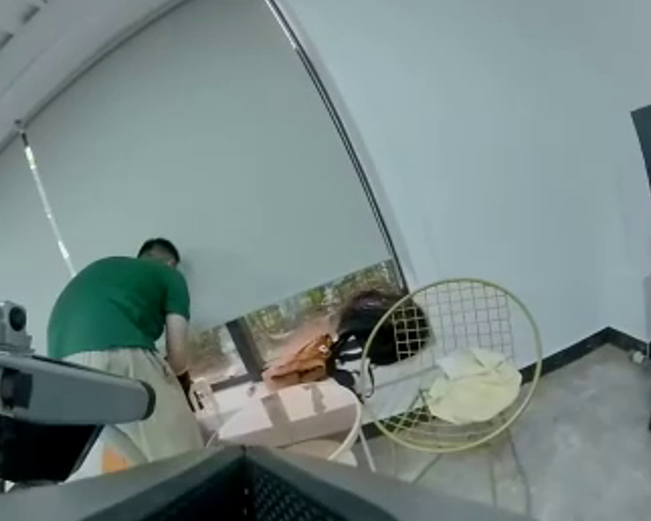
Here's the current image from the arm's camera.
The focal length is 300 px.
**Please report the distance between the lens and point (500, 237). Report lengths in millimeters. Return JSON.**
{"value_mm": 1331}

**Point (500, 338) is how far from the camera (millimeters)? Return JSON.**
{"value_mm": 1372}

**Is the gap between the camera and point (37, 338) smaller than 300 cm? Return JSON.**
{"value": true}

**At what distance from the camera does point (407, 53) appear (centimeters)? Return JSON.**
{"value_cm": 127.0}

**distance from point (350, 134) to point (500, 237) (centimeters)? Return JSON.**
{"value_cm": 81.1}

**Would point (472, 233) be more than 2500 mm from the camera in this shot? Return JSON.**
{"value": false}

